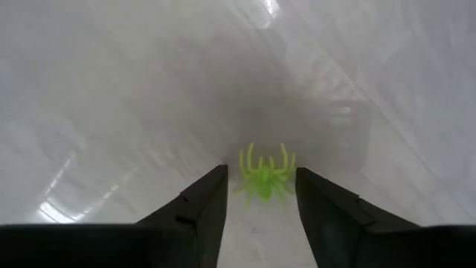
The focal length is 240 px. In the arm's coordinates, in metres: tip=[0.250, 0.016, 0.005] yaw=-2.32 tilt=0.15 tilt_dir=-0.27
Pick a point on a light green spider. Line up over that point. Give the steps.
Light green spider: at (263, 179)
Spot straight below the gripper: (265, 175)
Error right in the picture: about -0.001 m
Error up in the picture: about -0.001 m
Picture right, in the arm's axes = (cos(yaw), sin(yaw)) = (cos(-2.32), sin(-2.32)) = (-0.681, -0.732)
Picture up, in the arm's axes = (-sin(yaw), cos(yaw)) = (0.732, -0.681)
Move = error right * picture right + error up * picture up = -0.001 * (-0.681, -0.732) + (-0.001) * (0.732, -0.681) = (0.000, 0.001) m
Goal = tip + move = (0.250, 0.016) + (0.000, 0.001) = (0.250, 0.017) m
Distance to move = sqrt(0.000^2 + 0.001^2) = 0.001 m
Lined up before moving (within 0.02 m)? 0.001 < 0.02, so yes
